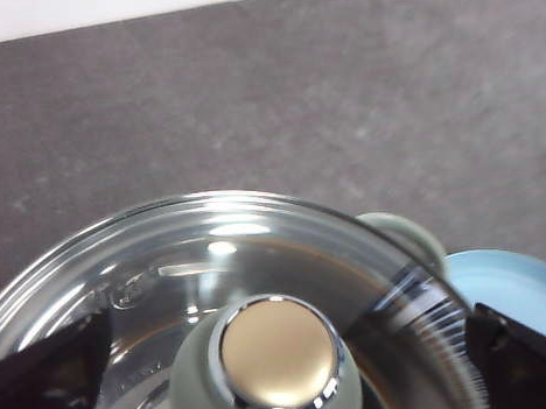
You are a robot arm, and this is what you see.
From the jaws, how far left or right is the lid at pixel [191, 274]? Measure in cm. left by 5.4
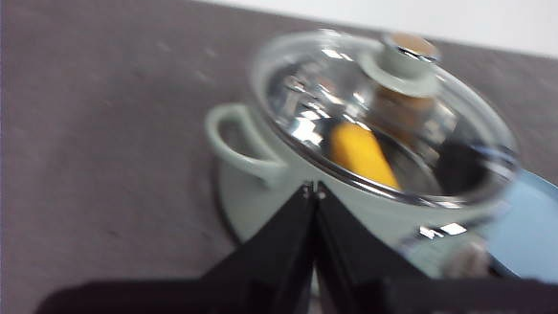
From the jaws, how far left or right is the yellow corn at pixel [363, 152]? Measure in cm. right by 4.5
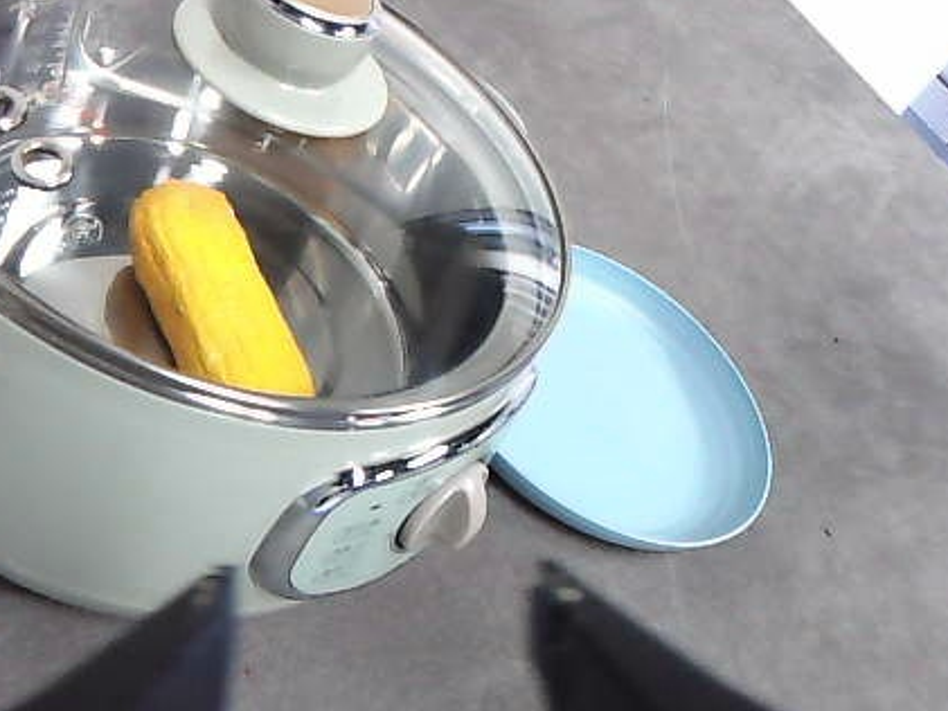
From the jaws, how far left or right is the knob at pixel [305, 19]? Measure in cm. left by 2.3
